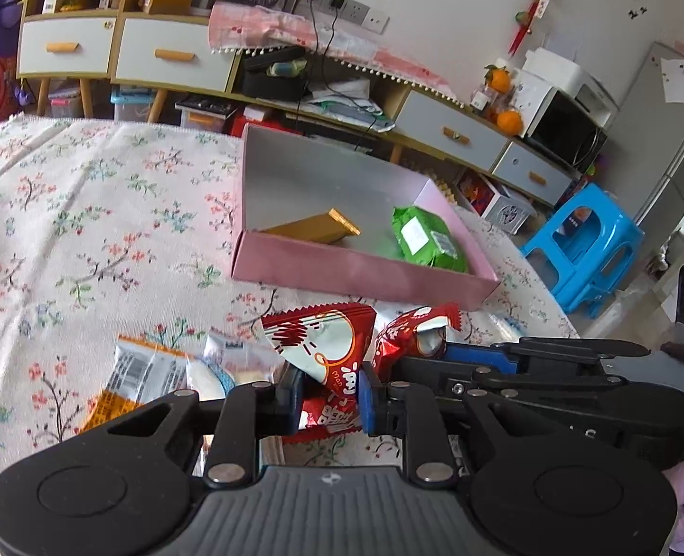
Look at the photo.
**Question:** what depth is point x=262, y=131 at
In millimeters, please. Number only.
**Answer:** 356

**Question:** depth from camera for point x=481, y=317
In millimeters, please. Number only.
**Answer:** 350

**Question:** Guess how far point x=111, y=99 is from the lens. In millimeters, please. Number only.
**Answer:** 835

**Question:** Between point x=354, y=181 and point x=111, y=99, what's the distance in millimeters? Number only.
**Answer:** 951

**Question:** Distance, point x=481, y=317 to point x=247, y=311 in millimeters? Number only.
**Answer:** 240

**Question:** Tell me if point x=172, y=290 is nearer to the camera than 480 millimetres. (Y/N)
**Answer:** Y.

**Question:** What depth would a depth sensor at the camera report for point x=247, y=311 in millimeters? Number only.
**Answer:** 236

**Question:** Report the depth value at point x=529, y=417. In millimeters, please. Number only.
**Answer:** 77

